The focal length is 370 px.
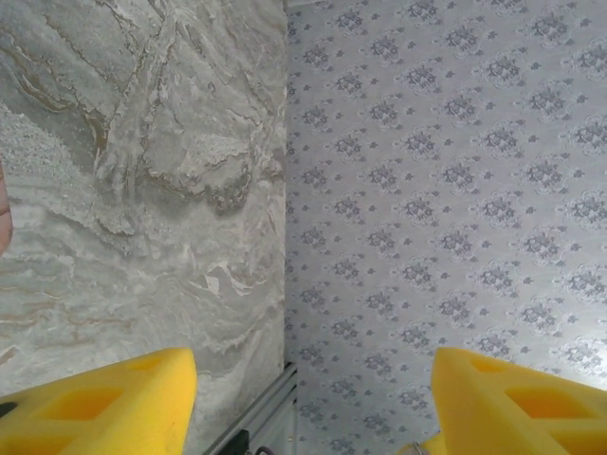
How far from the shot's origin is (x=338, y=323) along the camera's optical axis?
716 mm

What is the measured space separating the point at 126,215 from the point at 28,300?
0.10 meters

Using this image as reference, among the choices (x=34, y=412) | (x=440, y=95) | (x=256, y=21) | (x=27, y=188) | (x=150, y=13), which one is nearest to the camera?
(x=34, y=412)

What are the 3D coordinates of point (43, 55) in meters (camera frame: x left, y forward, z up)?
(0.179, 0.249, 0.117)

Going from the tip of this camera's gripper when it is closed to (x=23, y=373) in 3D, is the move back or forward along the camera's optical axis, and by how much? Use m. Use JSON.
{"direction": "forward", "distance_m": 0.150}

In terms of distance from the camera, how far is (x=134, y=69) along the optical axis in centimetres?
32.5

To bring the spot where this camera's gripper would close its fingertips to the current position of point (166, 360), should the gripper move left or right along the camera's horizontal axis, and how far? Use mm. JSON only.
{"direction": "left", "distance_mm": 32}

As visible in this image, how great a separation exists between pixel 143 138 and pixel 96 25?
0.307 feet

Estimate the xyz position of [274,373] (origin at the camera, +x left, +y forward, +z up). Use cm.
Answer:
(5.8, 63.7, -25.1)

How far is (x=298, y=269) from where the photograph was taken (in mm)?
736

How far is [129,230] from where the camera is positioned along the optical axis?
1.068 ft

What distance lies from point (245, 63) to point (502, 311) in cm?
56.6

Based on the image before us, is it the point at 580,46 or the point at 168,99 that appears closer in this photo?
the point at 168,99

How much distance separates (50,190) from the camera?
257mm

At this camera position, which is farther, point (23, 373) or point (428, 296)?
point (428, 296)

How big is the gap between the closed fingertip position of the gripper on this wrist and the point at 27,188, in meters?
0.25

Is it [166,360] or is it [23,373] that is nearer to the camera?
[166,360]

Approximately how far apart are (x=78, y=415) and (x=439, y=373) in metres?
0.08

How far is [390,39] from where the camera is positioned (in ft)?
2.18

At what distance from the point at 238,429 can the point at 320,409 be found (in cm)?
26.0

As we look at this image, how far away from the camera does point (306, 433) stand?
74.3cm

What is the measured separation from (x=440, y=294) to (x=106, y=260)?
54.0 centimetres

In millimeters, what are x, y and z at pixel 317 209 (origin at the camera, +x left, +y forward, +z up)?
(-18, 721, 35)

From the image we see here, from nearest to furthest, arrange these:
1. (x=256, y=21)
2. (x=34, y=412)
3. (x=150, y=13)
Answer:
(x=34, y=412) → (x=150, y=13) → (x=256, y=21)

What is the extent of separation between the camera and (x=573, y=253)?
1.929 ft

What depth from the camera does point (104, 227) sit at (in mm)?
300

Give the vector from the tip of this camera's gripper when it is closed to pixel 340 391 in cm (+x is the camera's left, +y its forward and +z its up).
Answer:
(-6.1, 62.6, -28.1)
